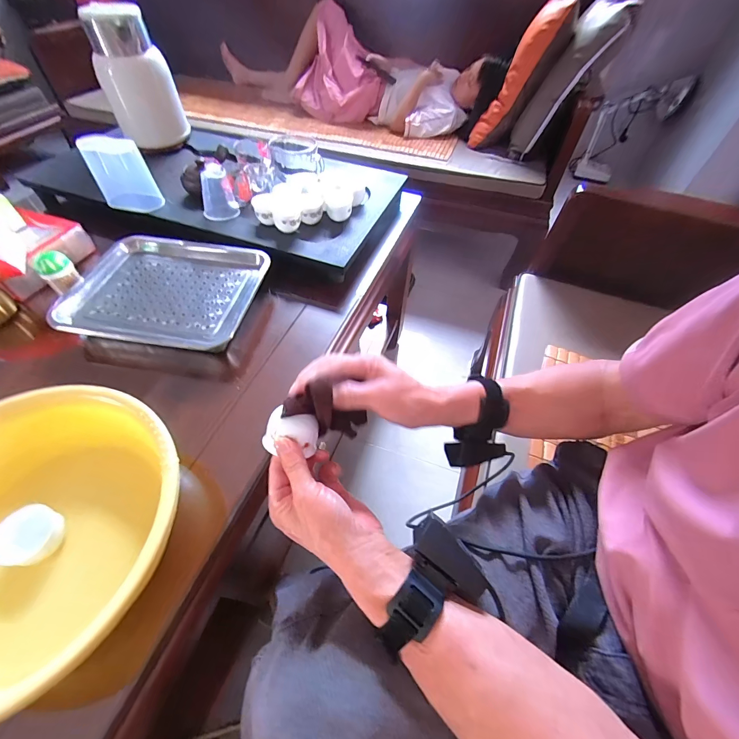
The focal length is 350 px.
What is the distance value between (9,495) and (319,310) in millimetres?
449

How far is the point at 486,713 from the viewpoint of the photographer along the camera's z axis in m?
0.247

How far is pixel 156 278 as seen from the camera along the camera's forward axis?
0.616 meters

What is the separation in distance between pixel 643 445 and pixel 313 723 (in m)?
0.392

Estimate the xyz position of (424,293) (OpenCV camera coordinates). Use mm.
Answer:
(225, -307, 1434)

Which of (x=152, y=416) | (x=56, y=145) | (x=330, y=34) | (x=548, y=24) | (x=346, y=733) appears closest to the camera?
(x=346, y=733)

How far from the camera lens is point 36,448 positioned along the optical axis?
39.5 cm

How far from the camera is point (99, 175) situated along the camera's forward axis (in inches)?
26.36

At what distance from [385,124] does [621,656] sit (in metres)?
1.620

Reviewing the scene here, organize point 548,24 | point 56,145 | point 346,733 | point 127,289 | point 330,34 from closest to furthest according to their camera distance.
point 346,733, point 127,289, point 548,24, point 330,34, point 56,145

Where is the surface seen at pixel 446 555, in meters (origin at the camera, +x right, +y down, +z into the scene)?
(0.067, 0.162, 0.306)

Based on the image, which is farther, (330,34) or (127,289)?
(330,34)

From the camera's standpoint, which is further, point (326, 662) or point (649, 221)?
point (649, 221)

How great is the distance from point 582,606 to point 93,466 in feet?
1.757

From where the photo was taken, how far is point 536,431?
41.4 cm

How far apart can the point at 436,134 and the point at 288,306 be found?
1.088 metres

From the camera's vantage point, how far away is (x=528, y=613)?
32.3 cm

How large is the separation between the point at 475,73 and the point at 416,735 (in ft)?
5.686

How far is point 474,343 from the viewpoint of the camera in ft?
4.077

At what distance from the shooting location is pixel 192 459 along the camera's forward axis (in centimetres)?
53.0

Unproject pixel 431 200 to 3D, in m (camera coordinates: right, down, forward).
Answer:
(0.228, -0.623, 1.299)

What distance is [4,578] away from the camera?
1.156 feet

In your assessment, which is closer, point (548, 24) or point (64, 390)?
point (64, 390)
